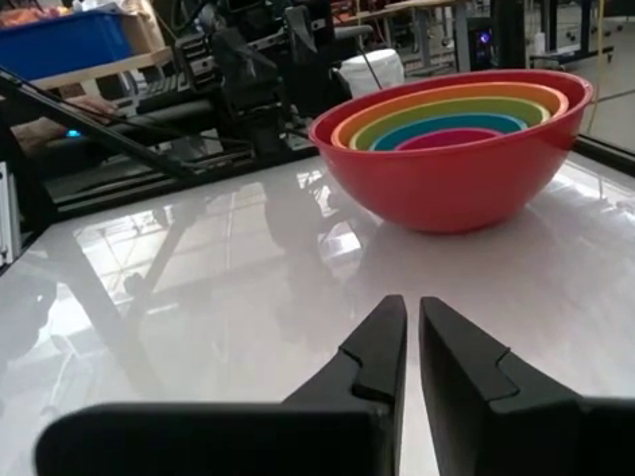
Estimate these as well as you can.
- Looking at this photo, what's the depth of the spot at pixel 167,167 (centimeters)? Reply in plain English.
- I'd estimate 66.8 cm.
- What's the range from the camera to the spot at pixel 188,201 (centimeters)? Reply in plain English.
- That's 61.4 cm.
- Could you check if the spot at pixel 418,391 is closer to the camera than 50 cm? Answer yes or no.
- yes
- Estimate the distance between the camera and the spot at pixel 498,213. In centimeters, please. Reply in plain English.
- The camera is 35.2 cm from the spot at pixel 498,213.
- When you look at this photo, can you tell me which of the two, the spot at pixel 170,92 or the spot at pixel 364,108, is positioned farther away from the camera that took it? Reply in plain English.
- Probably the spot at pixel 170,92.
